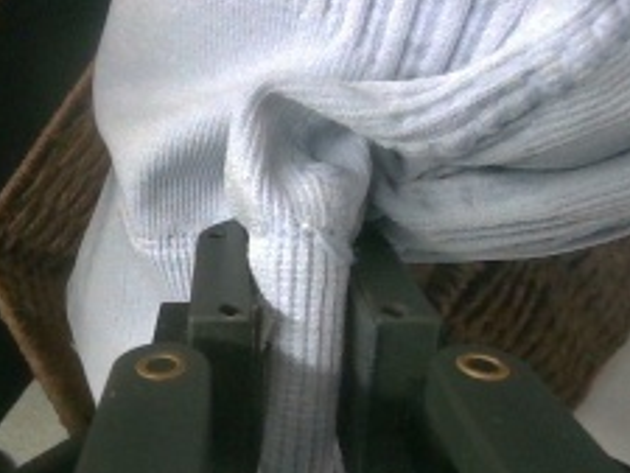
> Could you estimate how far the spot at (407, 124) is from the camera?
Options: 7.0 inches | 3.4 inches
3.4 inches
> Give me the direct distance from the spot at (424, 376) to the spot at (600, 20).
Options: 1.0 inches | 3.6 inches | 0.5 inches | 1.9 inches
1.9 inches
> Can you tell how far the spot at (511, 54) is from the camera?
Options: 3.3 inches | 2.3 inches
3.3 inches
> Depth reading at the spot at (292, 410)?
Options: 12.9 inches | 6.5 inches | 25.8 inches | 3.2 inches
3.2 inches
> From where this photo was taken, how far away is the spot at (623, 435)?
Options: 13.2 inches | 9.0 inches | 6.1 inches
9.0 inches
> Any idea how far the spot at (623, 435) is from the spot at (292, 410)?
Options: 7.4 inches | 15.7 inches
7.4 inches
> What is the distance between the camera and the spot at (424, 376)?
Options: 7.9 inches | 2.0 inches | 3.2 inches | 5.0 inches
3.2 inches
